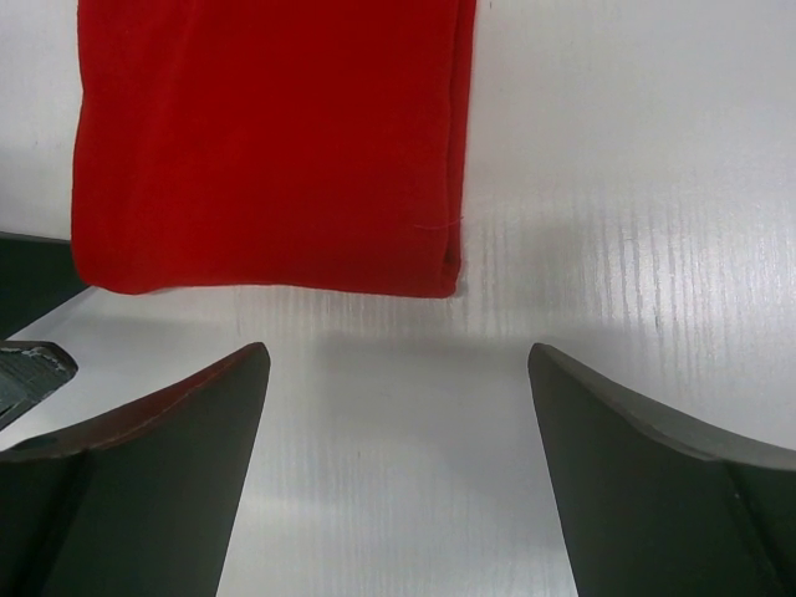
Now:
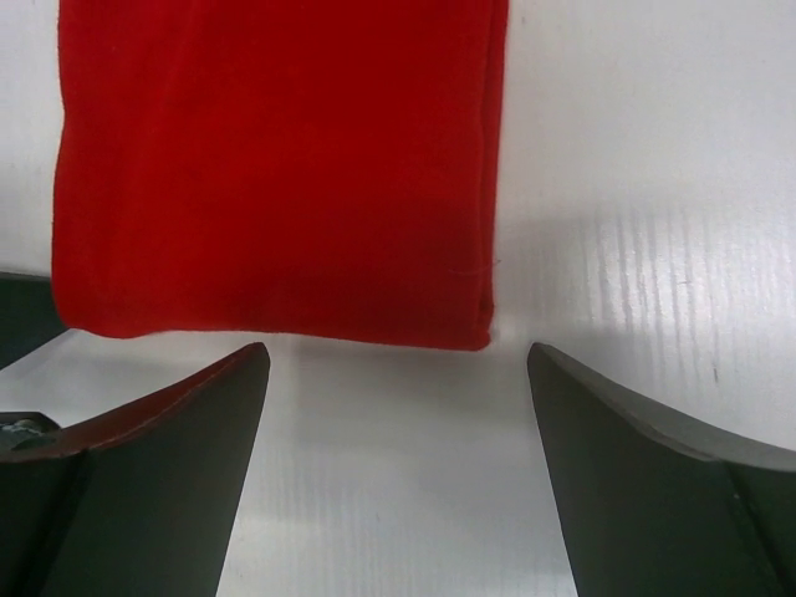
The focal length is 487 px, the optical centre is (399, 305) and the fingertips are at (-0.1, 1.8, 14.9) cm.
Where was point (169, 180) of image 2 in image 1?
[175, 151]
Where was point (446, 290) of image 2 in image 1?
[415, 244]
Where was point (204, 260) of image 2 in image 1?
[206, 222]
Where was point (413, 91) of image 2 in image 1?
[388, 72]
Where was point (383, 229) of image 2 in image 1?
[360, 192]
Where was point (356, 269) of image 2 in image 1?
[337, 227]
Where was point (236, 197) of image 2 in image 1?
[234, 165]
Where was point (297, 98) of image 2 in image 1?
[287, 79]
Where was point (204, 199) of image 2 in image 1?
[206, 168]
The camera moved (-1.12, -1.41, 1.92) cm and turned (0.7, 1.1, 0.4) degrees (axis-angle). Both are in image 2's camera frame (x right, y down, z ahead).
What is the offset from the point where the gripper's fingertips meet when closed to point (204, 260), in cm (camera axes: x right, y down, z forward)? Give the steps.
Same point in image 1: (206, 222)
Lens distortion: small
Corrected for the turn = (206, 222) rotated by (-0.7, -1.1, -0.4) degrees = (195, 229)
Disparity in y = 229 - 260 = -31 px
Pixels from centre = 229 - 305 = -76 px
Depth = (focal length · move down - pixels from centre · move ahead) / disparity = (487 · (-1.41) - (-76) · 1.92) / (-31) = (-686.67 - (-145.92)) / (-31) = -540.75 / (-31) = 17.4 cm
Right of the camera = (x - centre x) · depth / focal length = (204 - 399) · 17.4 / 487 = -7.0 cm
Down from the camera = (y - centre y) · depth / focal length = (260 - 305) · 17.4 / 487 = -1.6 cm
Offset = (right, down, depth) - fingertips = (-7.0, -1.6, 17.4) - (-0.1, 1.8, 14.9) = (-6.9, -3.4, 2.5) cm
Between the fingers? no
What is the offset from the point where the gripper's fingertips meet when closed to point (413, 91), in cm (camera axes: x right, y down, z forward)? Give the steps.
Same point in image 1: (388, 72)
Lens distortion: small
Corrected for the turn = (388, 72) rotated by (-0.7, -1.1, -0.4) degrees = (377, 79)
Disparity in x = 377 - 413 = -36 px
Pixels from centre = 377 - 399 = -22 px
Depth = (focal length · move right - pixels from centre · move ahead) / disparity = (487 · (-1.12) - (-22) · 1.92) / (-36) = (-545.44 - (-42.24)) / (-36) = -503.2 / (-36) = 14.0 cm
Right of the camera = (x - centre x) · depth / focal length = (413 - 399) · 14.0 / 487 = 0.4 cm
Down from the camera = (y - centre y) · depth / focal length = (91 - 305) · 14.0 / 487 = -6.2 cm
Offset = (right, down, depth) - fingertips = (0.4, -6.2, 14.0) - (-0.1, 1.8, 14.9) = (0.5, -8.0, -0.9) cm
Between the fingers? no
